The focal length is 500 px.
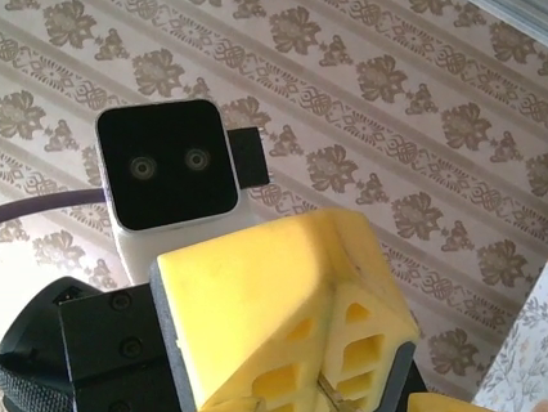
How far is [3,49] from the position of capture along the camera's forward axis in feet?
2.41

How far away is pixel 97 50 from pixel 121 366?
2.170 ft

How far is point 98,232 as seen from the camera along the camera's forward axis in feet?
2.34

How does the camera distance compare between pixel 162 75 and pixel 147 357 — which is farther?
pixel 162 75

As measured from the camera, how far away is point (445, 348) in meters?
0.67

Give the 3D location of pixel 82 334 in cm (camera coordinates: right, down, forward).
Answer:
(-5.4, 3.6, 14.7)

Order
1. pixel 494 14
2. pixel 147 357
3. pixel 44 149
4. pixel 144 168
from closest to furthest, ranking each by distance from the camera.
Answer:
pixel 147 357 < pixel 144 168 < pixel 494 14 < pixel 44 149

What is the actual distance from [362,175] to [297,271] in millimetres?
613

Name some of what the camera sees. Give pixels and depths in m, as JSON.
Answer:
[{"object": "key", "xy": [341, 411], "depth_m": 0.108}]

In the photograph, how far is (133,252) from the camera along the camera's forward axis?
0.17 metres

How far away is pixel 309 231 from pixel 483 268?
2.137ft

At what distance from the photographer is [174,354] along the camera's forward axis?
4.35 inches

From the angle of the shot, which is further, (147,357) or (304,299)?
(147,357)

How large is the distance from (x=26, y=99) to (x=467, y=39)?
0.61m

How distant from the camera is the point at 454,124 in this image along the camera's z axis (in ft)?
2.23

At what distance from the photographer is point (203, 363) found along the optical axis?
0.09m

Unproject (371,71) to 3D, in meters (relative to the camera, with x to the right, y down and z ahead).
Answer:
(0.135, -0.185, 0.690)

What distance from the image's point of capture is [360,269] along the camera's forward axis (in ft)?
0.30
